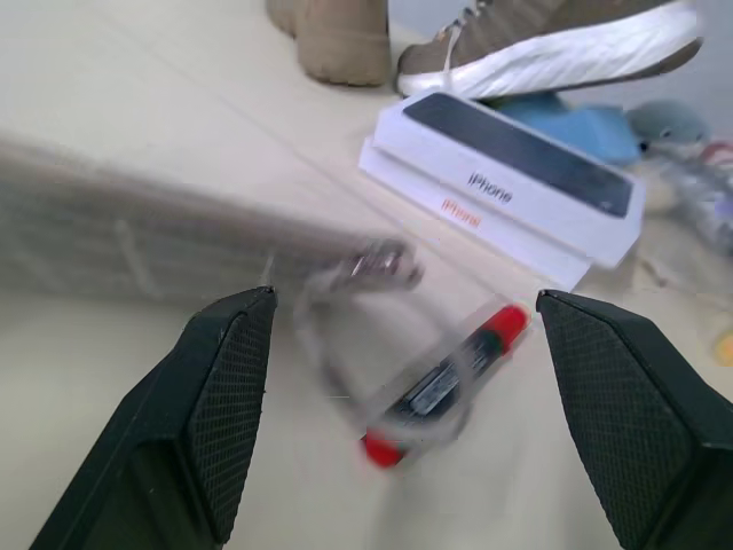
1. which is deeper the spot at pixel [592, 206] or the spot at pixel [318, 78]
The spot at pixel [318, 78].
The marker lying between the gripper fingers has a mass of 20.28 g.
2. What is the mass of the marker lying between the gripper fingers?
20.28 g
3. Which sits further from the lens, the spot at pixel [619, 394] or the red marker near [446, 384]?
The red marker near [446, 384].
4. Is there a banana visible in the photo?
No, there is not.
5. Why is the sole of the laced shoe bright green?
The sole is white, not green.
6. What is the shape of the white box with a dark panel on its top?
The box is a flat rectangular shape.
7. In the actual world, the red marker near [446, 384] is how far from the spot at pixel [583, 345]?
4.8 in.
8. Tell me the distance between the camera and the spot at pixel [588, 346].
3.2 in.
